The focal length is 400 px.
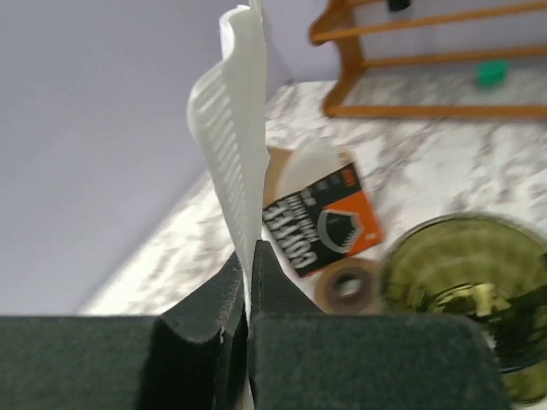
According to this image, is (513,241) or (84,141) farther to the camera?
(84,141)

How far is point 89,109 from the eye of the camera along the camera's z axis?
0.656 metres

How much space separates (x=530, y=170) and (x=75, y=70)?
2.274 ft

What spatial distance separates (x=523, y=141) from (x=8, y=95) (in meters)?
0.746

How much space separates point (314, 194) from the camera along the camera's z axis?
477 millimetres

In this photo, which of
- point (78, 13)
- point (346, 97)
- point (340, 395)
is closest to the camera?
point (340, 395)

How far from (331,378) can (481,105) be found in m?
0.720

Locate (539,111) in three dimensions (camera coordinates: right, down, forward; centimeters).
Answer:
(38.3, -13.5, 56.0)

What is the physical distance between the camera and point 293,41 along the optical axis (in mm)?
950

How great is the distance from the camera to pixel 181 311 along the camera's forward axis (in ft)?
0.274

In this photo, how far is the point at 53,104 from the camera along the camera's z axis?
61.2cm

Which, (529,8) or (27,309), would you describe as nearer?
(529,8)

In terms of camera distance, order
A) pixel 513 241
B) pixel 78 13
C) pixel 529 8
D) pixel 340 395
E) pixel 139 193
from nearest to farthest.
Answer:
pixel 340 395 → pixel 513 241 → pixel 529 8 → pixel 78 13 → pixel 139 193

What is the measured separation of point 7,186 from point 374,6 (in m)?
0.712

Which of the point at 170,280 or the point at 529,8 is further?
the point at 170,280

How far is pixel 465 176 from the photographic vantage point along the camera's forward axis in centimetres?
55.8

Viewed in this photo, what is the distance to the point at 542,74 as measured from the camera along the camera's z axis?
631mm

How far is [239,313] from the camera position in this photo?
8.3 cm

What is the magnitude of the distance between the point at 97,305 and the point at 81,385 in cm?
73.8

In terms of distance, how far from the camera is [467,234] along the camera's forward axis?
0.259m

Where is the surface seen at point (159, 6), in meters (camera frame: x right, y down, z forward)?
(-0.211, -0.368, 0.723)

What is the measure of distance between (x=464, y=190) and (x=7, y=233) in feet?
2.203

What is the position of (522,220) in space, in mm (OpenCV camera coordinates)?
(303, 18, 475)
